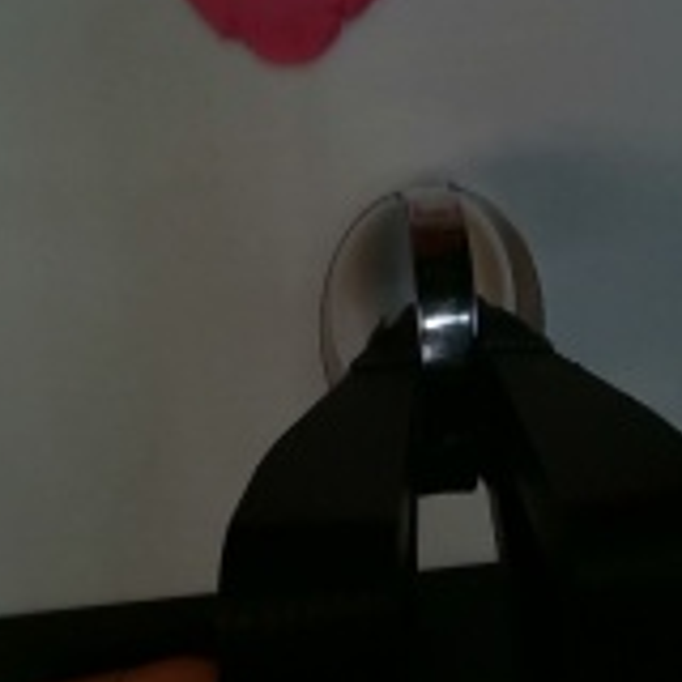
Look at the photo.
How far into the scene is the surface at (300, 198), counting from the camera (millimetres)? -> 198
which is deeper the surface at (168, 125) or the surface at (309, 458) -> surface at (168, 125)
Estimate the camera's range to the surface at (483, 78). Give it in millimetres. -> 185
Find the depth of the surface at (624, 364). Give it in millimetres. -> 196
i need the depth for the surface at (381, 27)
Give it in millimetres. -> 186
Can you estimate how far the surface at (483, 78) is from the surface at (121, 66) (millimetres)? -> 106
